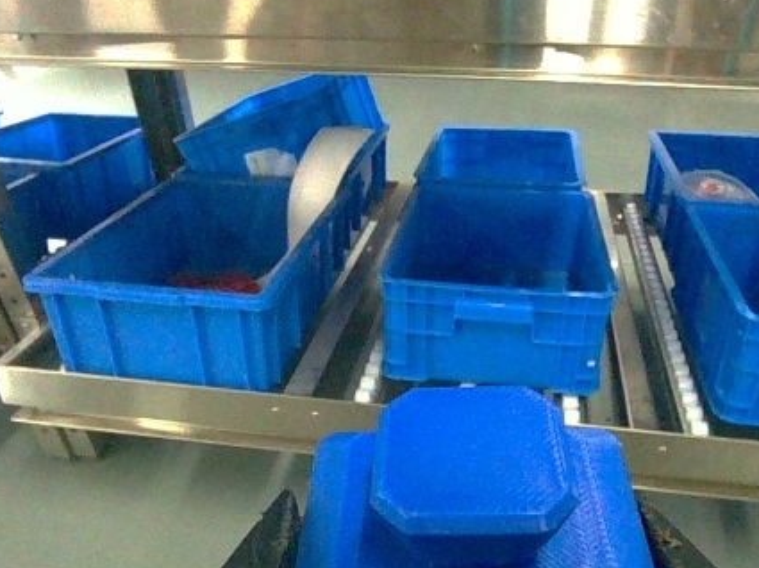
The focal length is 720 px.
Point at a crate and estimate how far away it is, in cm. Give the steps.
Position in the image: (504, 315)
Edge pixels: (382, 277), (613, 295)
Apparent size = sqrt((613 - 382)^2 + (295 - 277)^2) = 232 px
Real size: about 31.1 cm
Depth = focal length * real size / apparent size = 720 * 31.1 / 232 = 96.5 cm
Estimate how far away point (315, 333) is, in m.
1.169
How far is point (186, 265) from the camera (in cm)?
144.3
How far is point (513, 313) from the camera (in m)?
0.974
